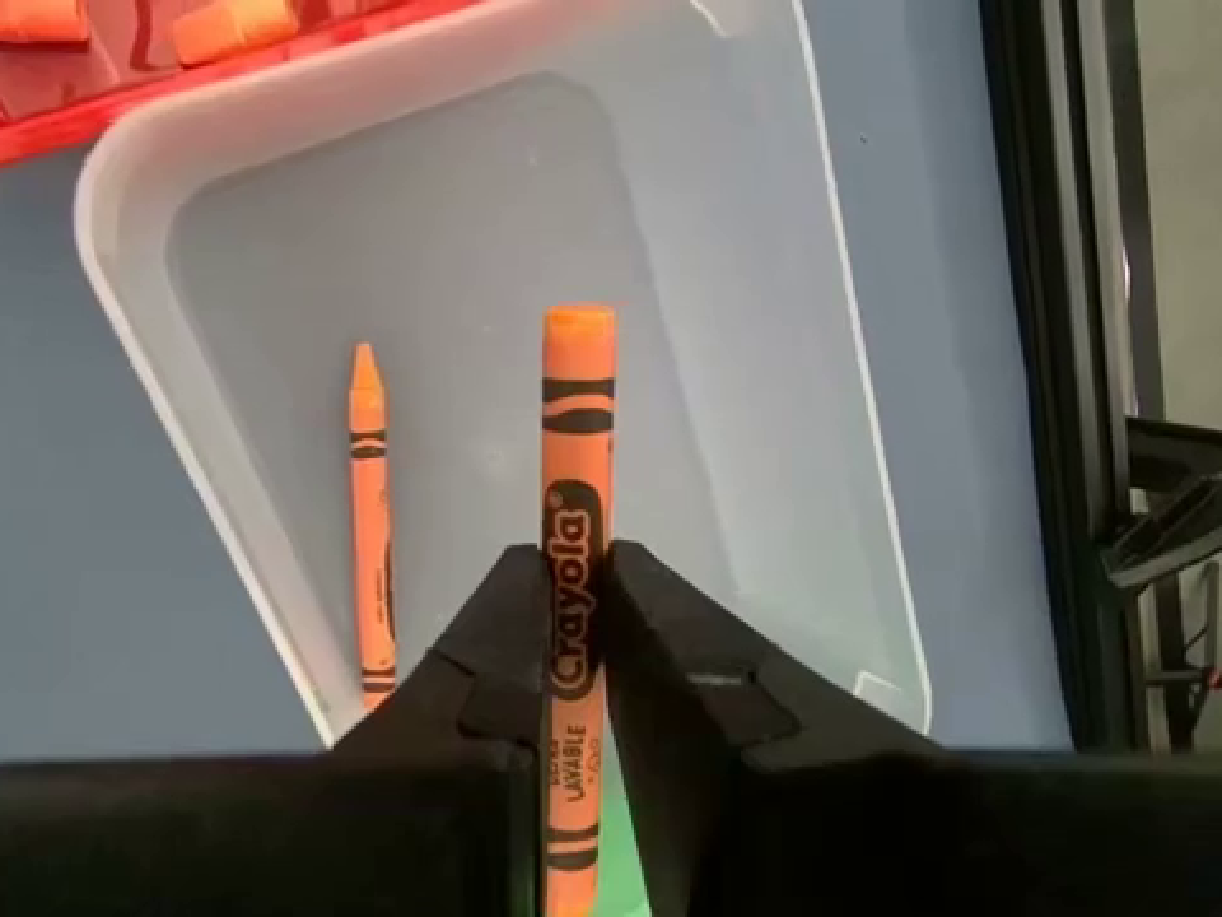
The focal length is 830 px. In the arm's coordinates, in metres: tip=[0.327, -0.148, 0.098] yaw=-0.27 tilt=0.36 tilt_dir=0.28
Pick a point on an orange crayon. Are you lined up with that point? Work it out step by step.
Orange crayon: pixel (576, 434)
Where the gripper would land: (415, 465)
Gap right in the image ~ -0.005 m, after correcting for the viewing angle (in raw pixels, the point is right of the landing spot)
Gap up in the image ~ 0.023 m
Image right, in the arm's axes = (cos(yaw), sin(yaw)) = (cos(-0.27), sin(-0.27)) = (0.964, -0.267)
Image up, in the arm's axes = (-sin(yaw), cos(yaw)) = (0.267, 0.964)
Move = gap right * image right + gap up * image up = -0.005 * (0.964, -0.267) + 0.023 * (0.267, 0.964) = (0.001, 0.024) m
Target = tip + move = (0.327, -0.148) + (0.001, 0.024) = (0.328, -0.124) m
Distance to move = sqrt(0.001**2 + 0.024**2) = 0.024 m
Lined up (within 0.02 m)? 0.024 >= 0.02, so no
